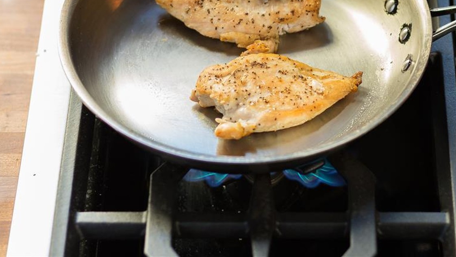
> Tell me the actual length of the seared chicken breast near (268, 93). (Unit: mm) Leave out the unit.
133
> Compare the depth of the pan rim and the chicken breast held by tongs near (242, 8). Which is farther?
chicken breast held by tongs
